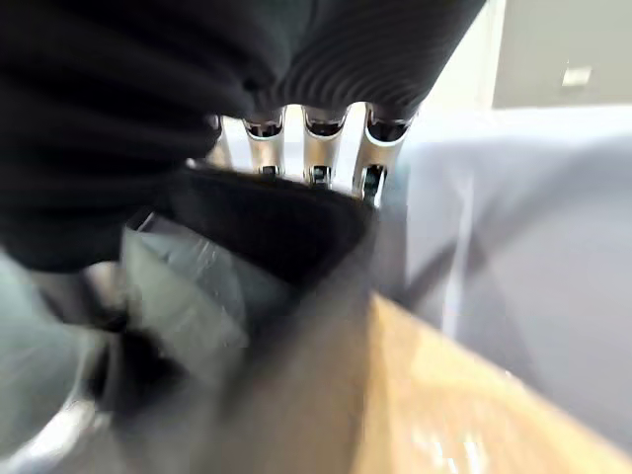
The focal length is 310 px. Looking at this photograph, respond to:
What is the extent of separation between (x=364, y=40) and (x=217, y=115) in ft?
0.105

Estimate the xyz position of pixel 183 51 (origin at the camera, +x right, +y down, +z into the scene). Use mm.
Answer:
(-18, -30, 47)

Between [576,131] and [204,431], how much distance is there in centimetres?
18.3

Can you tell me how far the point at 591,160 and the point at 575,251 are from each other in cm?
3.9

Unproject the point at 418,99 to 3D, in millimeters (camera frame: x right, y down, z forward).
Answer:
(31, -40, 82)

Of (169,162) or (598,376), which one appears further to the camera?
(598,376)

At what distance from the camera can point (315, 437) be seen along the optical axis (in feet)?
0.320

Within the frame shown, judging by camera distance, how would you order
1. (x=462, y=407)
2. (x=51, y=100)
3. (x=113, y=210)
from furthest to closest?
(x=462, y=407), (x=113, y=210), (x=51, y=100)

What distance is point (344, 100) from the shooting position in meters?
0.080

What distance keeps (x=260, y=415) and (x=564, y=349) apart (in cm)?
12.8

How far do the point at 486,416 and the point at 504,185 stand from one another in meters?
0.103

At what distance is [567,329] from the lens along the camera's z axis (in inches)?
5.13

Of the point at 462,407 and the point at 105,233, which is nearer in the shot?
the point at 105,233

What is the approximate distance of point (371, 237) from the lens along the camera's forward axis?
105 millimetres

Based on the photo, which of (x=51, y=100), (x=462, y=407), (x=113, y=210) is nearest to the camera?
(x=51, y=100)

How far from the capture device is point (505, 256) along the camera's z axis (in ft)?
0.484

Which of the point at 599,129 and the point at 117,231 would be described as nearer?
the point at 117,231

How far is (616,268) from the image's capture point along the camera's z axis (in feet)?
0.404

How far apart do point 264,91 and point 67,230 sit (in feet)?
0.178

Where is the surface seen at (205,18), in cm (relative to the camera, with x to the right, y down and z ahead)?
(-1.3, -3.3, 4.4)

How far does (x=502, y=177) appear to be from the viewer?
0.150 meters

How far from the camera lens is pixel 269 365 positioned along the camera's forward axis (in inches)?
3.67

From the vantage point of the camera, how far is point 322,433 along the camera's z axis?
0.101 meters
